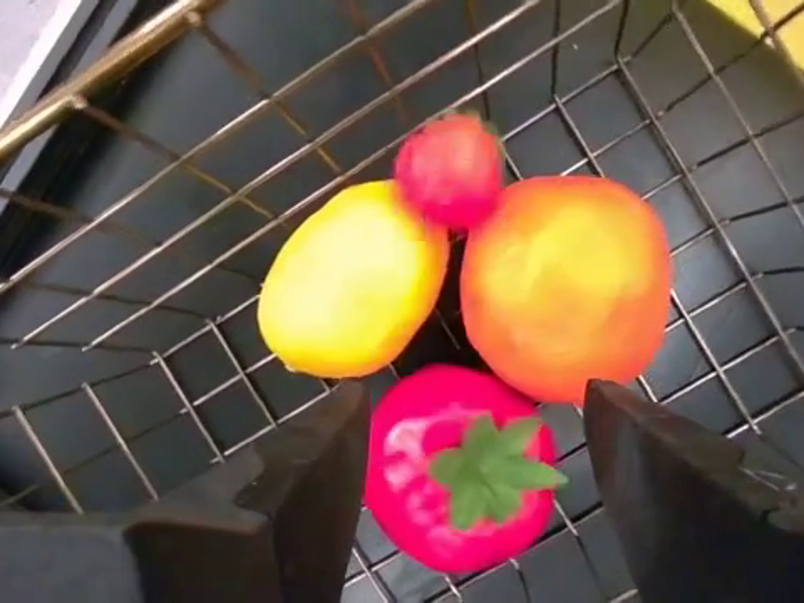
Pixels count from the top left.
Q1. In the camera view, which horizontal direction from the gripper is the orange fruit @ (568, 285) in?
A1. right

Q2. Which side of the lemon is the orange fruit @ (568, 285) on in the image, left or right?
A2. right

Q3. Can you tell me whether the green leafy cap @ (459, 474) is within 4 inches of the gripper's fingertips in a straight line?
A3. Yes.

